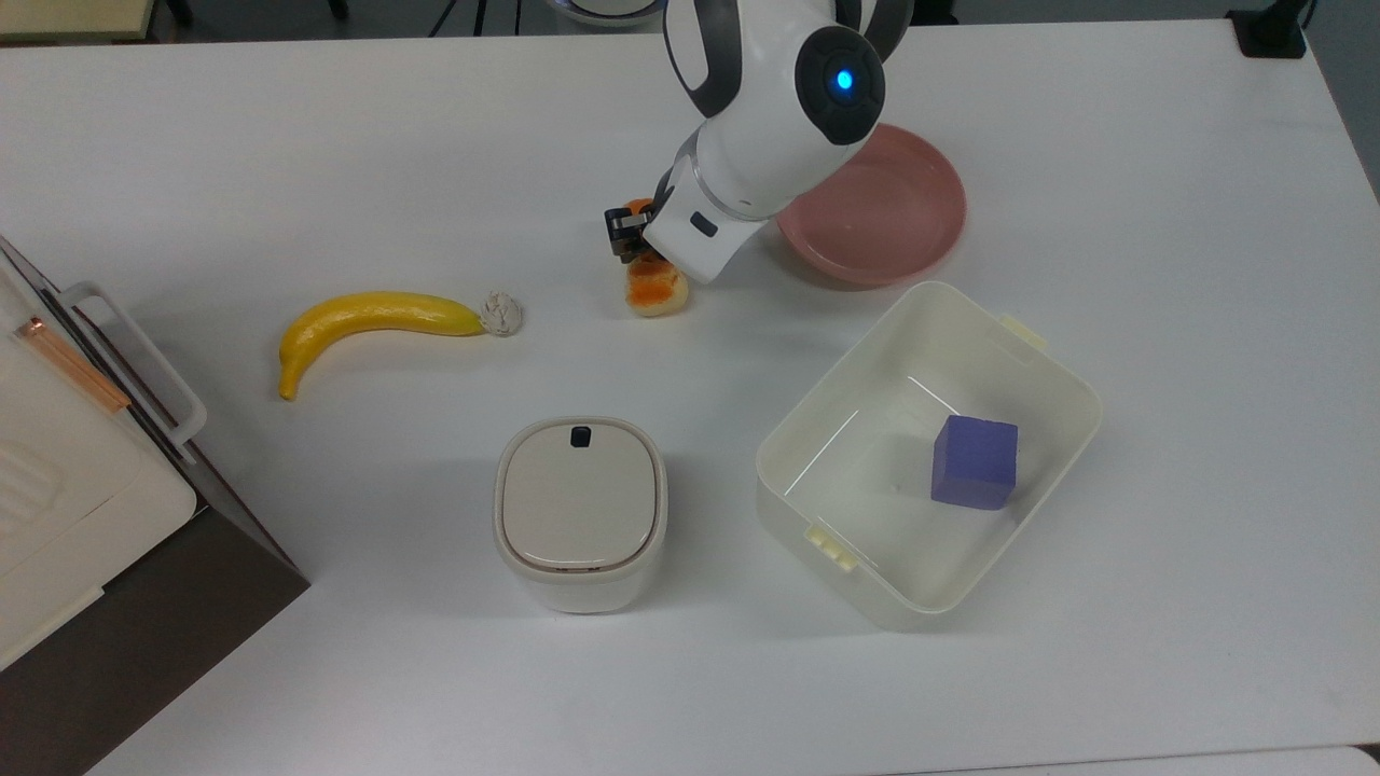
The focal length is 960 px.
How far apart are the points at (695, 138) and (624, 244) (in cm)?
16.0
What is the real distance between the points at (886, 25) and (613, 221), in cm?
26.8
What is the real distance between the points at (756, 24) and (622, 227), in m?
0.241
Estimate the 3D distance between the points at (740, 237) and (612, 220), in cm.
14.0
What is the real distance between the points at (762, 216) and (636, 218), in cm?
14.0
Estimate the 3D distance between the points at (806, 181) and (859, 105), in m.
0.065
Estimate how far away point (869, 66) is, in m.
0.606
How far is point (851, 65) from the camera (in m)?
0.600
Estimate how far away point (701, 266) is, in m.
0.712
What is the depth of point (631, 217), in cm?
80.9
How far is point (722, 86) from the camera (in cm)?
63.5
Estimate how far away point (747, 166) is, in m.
0.649
